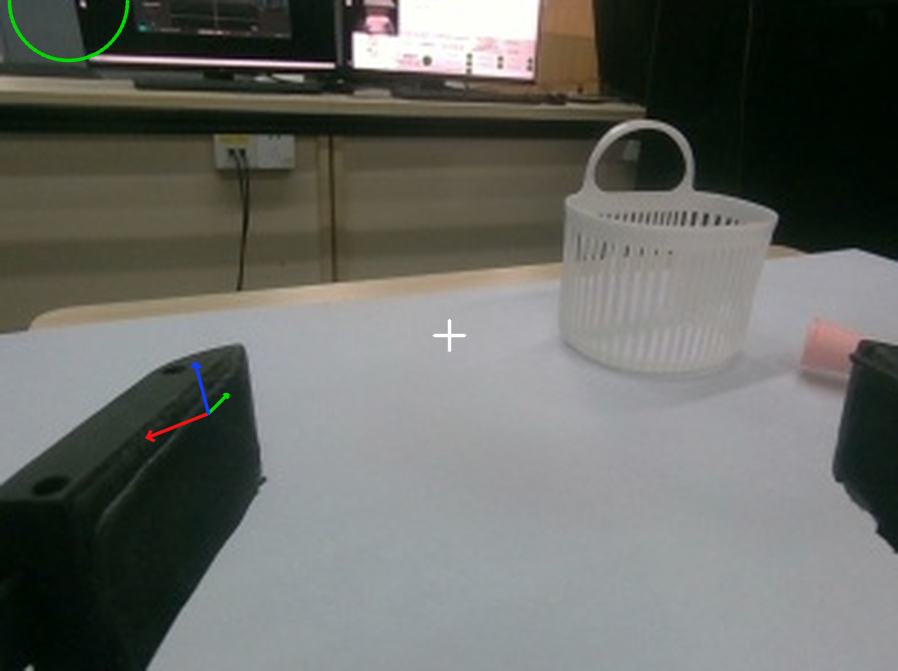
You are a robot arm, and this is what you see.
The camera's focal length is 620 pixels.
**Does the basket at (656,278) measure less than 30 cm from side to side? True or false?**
True.

